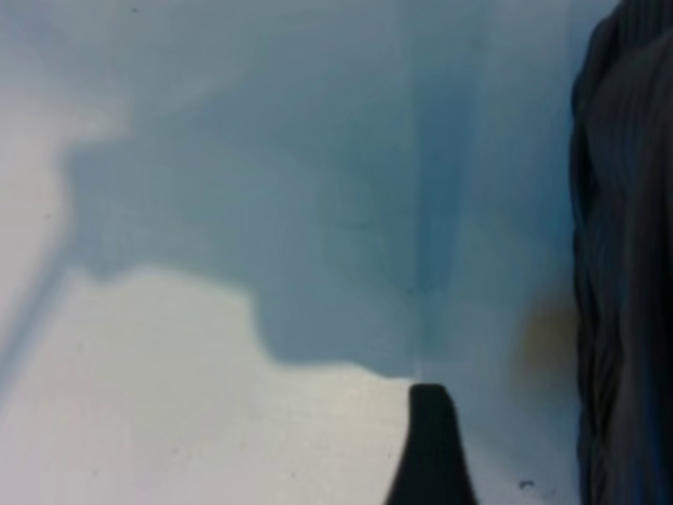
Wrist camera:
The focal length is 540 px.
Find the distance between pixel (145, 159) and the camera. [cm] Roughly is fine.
Looks like 13 cm.

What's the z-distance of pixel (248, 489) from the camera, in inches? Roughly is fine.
6 in from the camera.

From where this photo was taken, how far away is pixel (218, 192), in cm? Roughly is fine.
13 cm or so.

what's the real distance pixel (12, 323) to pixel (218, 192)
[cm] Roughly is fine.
The distance is about 6 cm.

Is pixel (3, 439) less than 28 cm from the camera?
yes

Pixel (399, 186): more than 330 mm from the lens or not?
no

